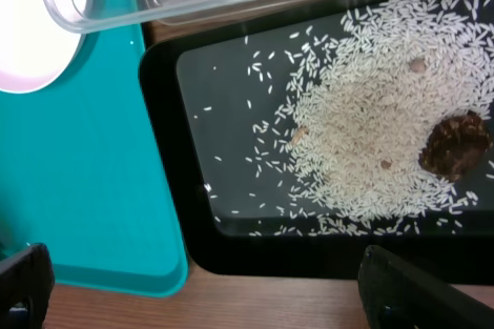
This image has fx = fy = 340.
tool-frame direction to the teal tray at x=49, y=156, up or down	down
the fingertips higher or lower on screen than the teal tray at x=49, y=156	lower
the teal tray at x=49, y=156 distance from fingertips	12 inches
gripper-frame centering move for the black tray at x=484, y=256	right: 7 inches and down: 4 inches
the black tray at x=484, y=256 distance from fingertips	9 inches
